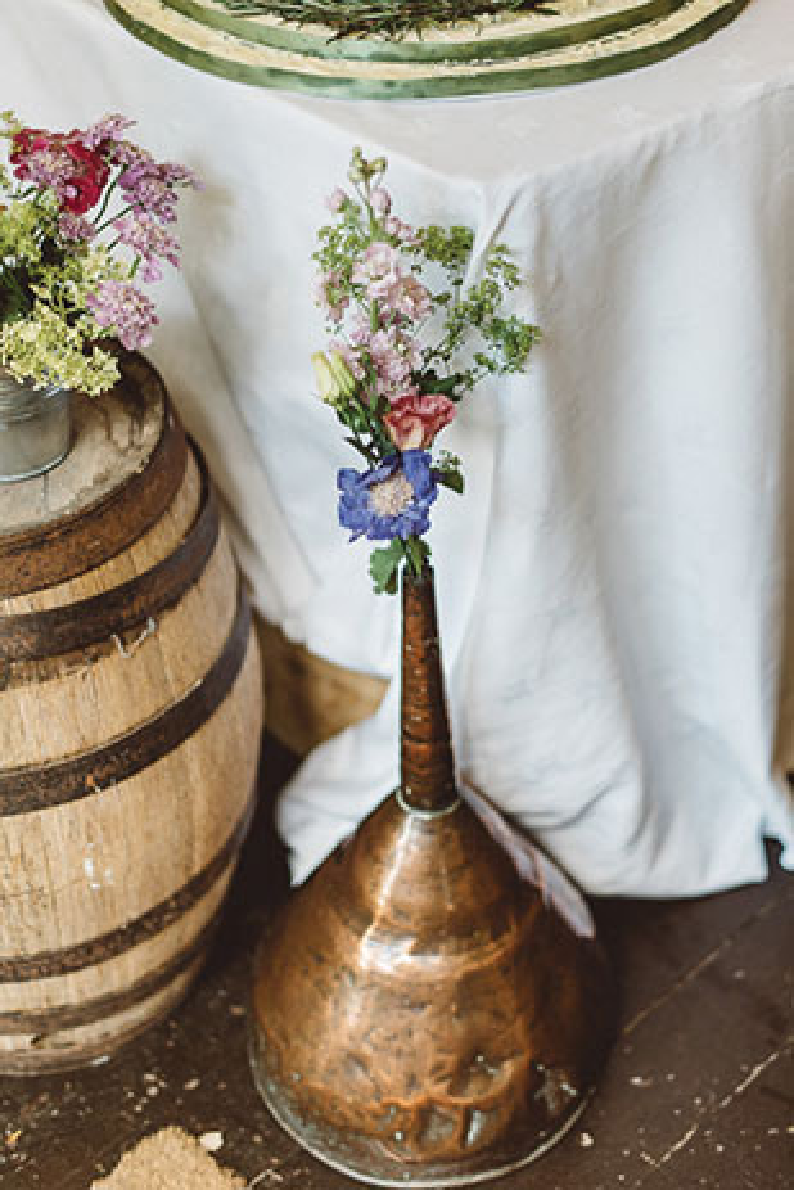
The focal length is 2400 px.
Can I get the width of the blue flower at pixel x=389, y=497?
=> 0.07m
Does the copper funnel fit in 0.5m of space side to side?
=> yes
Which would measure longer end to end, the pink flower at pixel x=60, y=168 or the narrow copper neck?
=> the narrow copper neck
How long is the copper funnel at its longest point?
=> 0.46m
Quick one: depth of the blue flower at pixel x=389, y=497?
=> 1.59m
